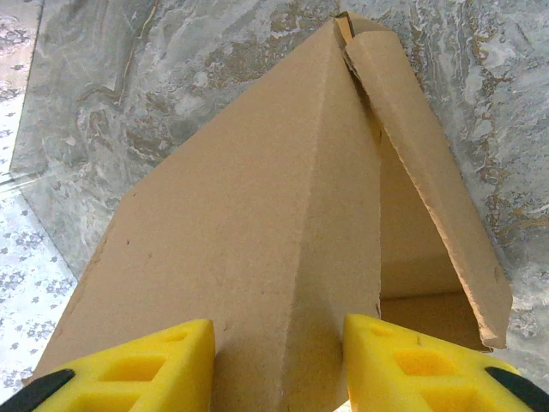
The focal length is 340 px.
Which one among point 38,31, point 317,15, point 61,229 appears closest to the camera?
point 317,15

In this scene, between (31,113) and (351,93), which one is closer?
(351,93)

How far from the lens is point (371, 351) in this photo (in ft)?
0.231

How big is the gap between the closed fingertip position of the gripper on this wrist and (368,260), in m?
0.041

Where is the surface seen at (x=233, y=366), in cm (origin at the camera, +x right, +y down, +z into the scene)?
(-1.1, 4.1, 8.6)

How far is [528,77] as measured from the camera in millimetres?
151

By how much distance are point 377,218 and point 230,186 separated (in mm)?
59

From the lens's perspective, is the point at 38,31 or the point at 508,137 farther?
the point at 38,31

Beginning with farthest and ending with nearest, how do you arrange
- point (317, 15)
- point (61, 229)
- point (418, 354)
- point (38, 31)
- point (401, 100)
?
point (61, 229) > point (38, 31) > point (317, 15) > point (401, 100) > point (418, 354)

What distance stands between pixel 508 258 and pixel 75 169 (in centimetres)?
52.3

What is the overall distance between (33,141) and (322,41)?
0.574 metres

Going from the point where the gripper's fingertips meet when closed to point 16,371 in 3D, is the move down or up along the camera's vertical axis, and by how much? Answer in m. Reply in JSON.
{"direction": "down", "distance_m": 0.273}

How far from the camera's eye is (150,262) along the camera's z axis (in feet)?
0.530

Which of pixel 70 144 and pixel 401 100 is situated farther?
pixel 70 144

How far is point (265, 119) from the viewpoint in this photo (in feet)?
0.463

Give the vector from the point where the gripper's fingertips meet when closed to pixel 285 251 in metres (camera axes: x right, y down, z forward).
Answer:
(0.002, -0.023, 0.000)

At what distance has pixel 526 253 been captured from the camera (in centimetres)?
18.1

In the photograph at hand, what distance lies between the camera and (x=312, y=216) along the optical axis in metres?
0.097

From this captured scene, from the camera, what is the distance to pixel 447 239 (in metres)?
0.146

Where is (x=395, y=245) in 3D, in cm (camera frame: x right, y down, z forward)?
(7.6, 2.5, 21.4)

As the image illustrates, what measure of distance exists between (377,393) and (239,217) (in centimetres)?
7.1

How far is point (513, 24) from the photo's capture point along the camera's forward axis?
0.147 meters

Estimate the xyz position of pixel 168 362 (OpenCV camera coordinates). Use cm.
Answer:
(-2.2, 3.1, 6.7)

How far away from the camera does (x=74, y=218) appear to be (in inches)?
22.44

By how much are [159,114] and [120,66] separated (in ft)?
0.210

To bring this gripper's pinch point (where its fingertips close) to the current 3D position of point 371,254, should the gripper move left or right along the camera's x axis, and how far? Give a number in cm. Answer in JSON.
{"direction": "right", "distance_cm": 3.2}

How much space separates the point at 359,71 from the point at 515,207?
11.5 centimetres
